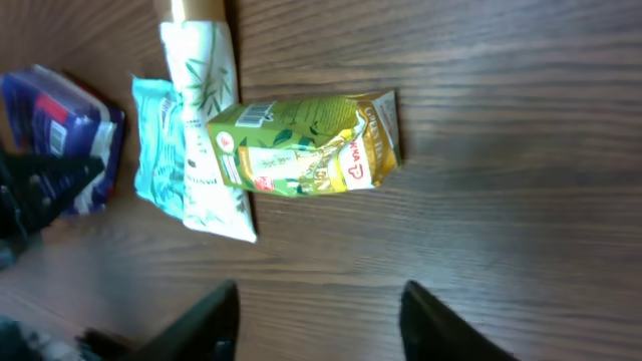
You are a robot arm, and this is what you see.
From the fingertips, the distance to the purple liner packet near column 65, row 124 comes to 12.6 inches.
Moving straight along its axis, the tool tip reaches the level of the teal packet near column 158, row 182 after 8.0 inches.
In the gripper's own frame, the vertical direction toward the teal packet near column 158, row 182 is down.
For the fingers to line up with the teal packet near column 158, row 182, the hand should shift 5.9 inches to the left.
